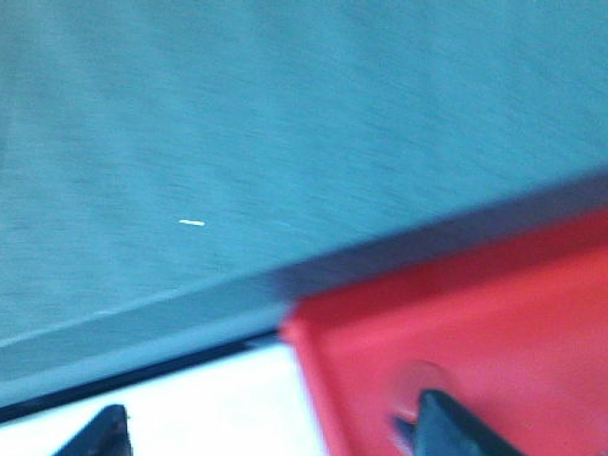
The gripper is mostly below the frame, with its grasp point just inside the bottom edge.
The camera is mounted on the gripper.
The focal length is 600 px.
### Give the along-axis distance from the fingertip plane to the red tray at pixel (541, 323).
Approximately 29.0 cm.

### Is the red tray at pixel (541, 323) sitting left or right of the fingertips?
Right.

